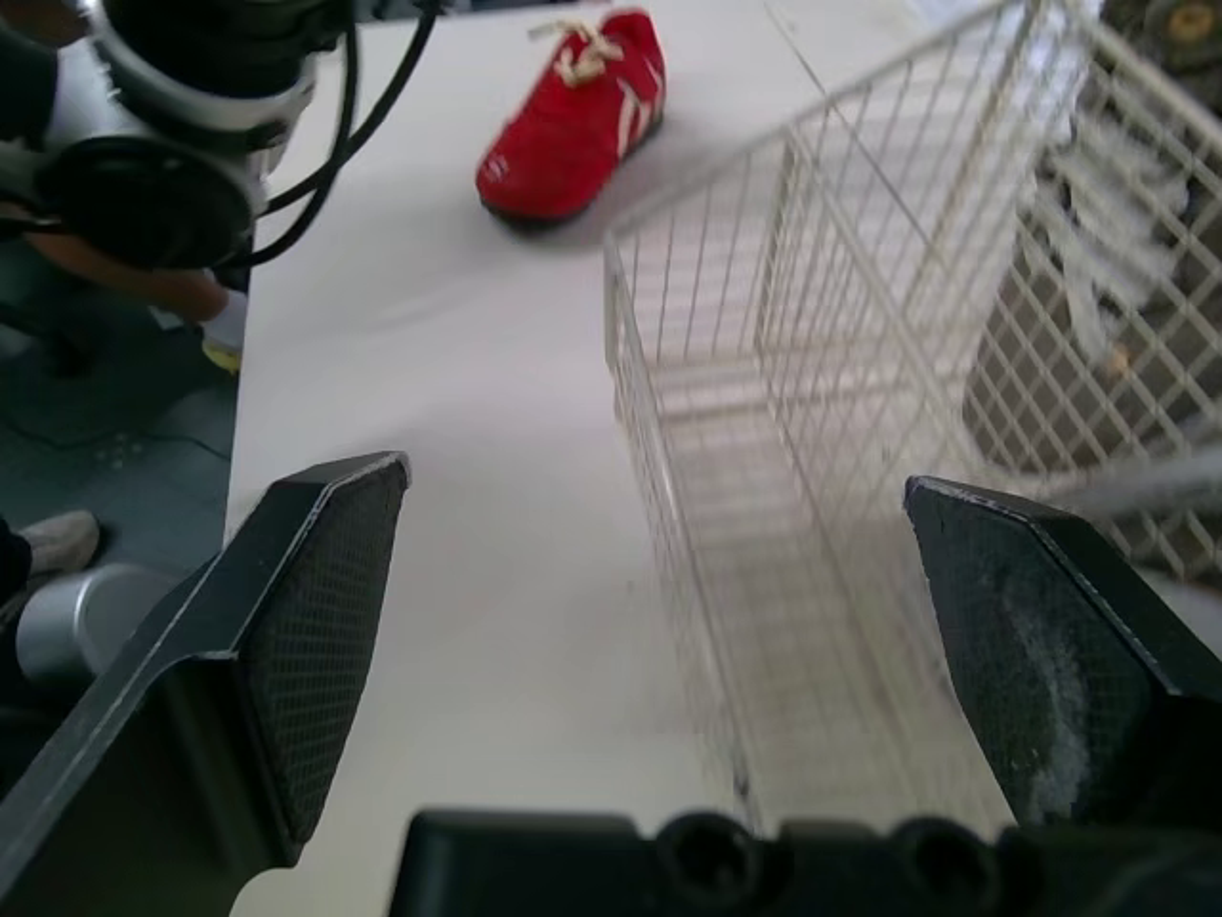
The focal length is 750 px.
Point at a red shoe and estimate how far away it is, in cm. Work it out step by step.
Position in the image: (592, 109)
Opposite edges: (532, 94), (637, 148)
Size in pixels = √((637 - 532)² + (148 - 94)²) = 118 px
Actual size ≈ 7.3 cm
Distance = focal length · actual size / size in pixels = 750 · 7.3 / 118 = 46.4 cm
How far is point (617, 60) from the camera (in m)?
0.437
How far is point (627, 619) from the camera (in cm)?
28.7
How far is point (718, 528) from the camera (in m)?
0.308
